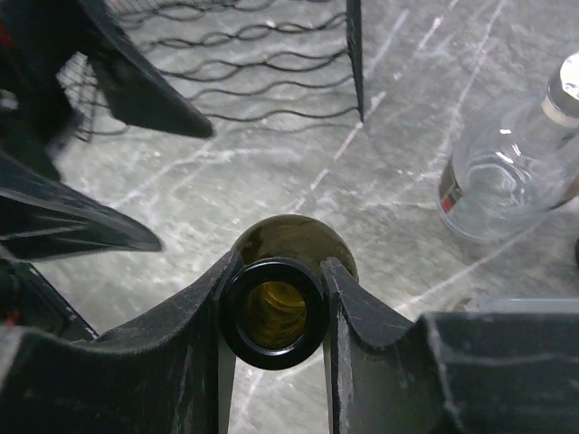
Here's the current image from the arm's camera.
range delta the spot at pixel (261, 177) minus the spot at pixel (394, 300) ... 6.1 centimeters
the spot at pixel (221, 383) / the spot at pixel (147, 79) distance ... 19.9 centimeters
the spot at pixel (175, 366) or the spot at pixel (512, 116) in front ... the spot at pixel (175, 366)
camera range to the spot at pixel (221, 383) ... 10.9 centimeters
dist the spot at pixel (175, 366) to the spot at pixel (261, 177) ... 40.2 centimeters
nearer of the spot at pixel (111, 139) and the spot at pixel (147, 79) ... the spot at pixel (147, 79)
Distance (the spot at pixel (111, 139), the spot at pixel (512, 116)) ... 46.8 centimeters
